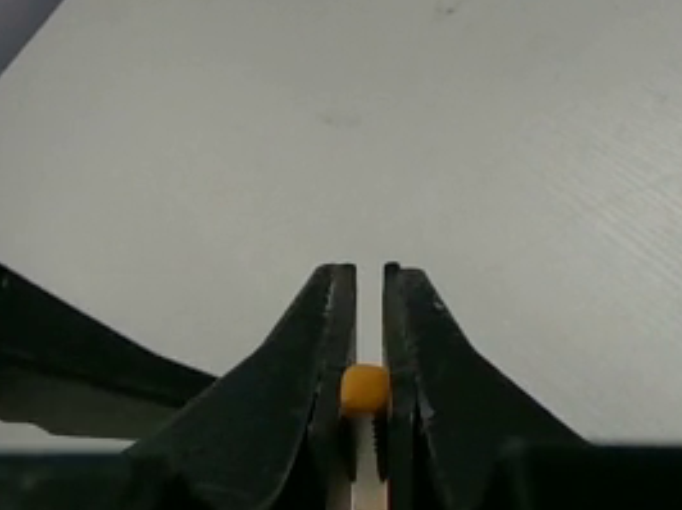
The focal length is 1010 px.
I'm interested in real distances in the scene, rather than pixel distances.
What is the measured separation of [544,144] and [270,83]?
7.18 inches

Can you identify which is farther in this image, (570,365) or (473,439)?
(570,365)

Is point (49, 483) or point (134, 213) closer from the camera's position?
point (49, 483)

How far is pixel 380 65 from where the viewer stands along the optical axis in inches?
22.09

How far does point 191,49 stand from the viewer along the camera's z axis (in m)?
0.640

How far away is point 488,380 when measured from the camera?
9.9cm

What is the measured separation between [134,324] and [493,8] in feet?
0.875

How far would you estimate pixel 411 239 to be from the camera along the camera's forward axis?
51.2 centimetres

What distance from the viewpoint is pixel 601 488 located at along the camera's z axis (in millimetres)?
36

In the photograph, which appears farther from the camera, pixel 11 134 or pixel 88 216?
pixel 11 134

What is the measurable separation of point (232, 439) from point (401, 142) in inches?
18.05

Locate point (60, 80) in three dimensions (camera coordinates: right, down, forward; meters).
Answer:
(-0.194, -0.121, 0.694)

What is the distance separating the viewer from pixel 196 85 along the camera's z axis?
627mm

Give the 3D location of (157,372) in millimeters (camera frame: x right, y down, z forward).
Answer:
(-38, 24, 213)

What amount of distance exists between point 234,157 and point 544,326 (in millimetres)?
219

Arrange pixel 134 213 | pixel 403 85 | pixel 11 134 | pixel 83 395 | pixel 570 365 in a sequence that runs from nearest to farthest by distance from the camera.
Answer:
pixel 83 395, pixel 570 365, pixel 403 85, pixel 134 213, pixel 11 134

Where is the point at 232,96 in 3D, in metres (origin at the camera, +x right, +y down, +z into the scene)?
(-0.066, -0.097, 0.608)

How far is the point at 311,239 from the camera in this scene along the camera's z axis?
1.779ft

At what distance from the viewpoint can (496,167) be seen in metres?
0.503

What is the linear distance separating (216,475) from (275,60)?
1.777 feet

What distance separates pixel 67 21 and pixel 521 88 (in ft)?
1.187

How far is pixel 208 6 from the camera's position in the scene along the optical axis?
64.6 centimetres

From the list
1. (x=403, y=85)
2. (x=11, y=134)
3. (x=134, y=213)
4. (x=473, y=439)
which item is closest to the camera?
(x=473, y=439)
